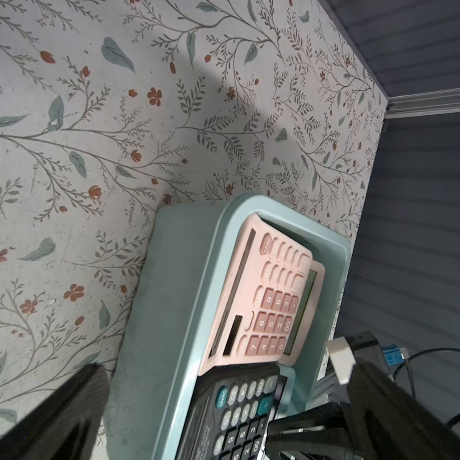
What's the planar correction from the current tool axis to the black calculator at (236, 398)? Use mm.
Go 11 mm to the right and 144 mm down.
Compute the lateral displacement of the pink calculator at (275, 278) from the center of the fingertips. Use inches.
Probably 2 in to the right.
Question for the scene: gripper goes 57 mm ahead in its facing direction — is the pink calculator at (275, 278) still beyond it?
Yes.
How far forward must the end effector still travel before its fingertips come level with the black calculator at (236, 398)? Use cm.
That'd be 8 cm.
